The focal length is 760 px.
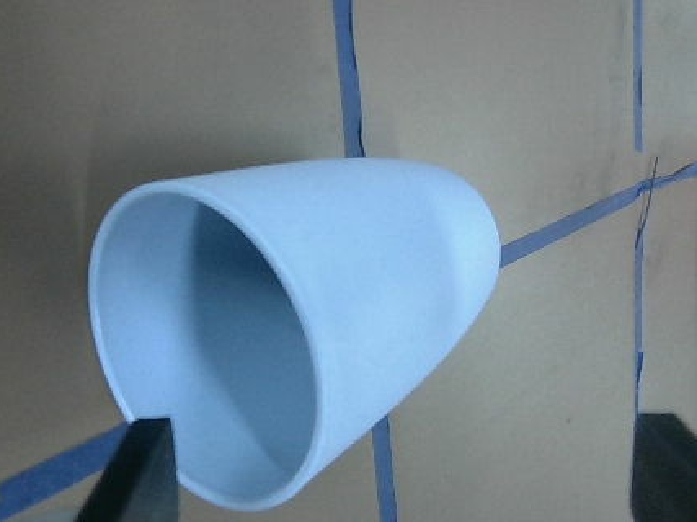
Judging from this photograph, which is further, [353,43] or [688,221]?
[688,221]

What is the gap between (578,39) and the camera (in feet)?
1.237

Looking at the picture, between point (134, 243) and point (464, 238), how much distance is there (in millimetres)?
88

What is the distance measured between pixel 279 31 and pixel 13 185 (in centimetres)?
9.6

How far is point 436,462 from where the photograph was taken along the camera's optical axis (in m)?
0.327

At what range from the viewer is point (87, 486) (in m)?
0.205

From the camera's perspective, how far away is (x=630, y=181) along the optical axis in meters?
0.442

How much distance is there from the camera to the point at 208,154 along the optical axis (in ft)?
0.728

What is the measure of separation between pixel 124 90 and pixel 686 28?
40.2cm

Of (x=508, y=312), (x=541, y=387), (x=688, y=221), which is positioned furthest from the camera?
(x=688, y=221)

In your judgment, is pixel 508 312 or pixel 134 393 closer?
pixel 134 393

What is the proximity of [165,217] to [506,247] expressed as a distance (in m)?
0.194

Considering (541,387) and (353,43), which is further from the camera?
(541,387)

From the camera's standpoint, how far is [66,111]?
18.9 cm

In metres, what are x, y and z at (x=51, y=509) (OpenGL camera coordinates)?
(-0.077, -0.064, -0.198)

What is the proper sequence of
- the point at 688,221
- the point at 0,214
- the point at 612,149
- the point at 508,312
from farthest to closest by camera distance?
the point at 688,221 > the point at 612,149 > the point at 508,312 > the point at 0,214

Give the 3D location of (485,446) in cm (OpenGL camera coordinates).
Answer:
(6.3, -8.6, -35.5)

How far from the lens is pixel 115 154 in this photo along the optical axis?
0.200 meters

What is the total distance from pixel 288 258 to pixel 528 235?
9.01 inches

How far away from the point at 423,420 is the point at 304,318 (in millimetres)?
179

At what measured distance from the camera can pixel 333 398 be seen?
0.515 ft

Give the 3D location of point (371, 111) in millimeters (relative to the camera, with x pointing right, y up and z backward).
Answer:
(8, 53, -271)

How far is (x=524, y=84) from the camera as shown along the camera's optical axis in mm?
344
